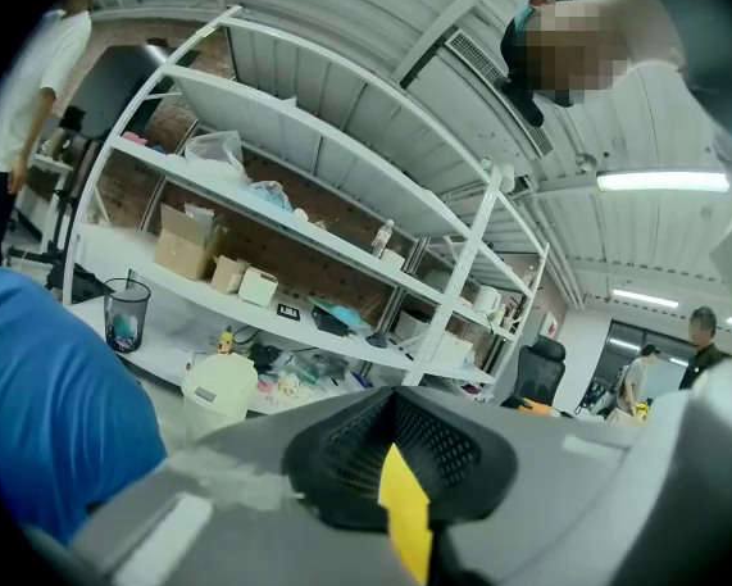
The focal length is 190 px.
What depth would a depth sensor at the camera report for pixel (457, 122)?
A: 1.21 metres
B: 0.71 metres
A
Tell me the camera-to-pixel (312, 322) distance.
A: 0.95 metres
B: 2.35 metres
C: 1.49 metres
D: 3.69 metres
A
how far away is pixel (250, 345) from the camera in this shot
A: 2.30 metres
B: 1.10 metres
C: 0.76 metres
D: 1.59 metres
B
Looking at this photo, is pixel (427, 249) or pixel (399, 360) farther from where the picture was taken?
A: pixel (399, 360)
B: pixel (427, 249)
B
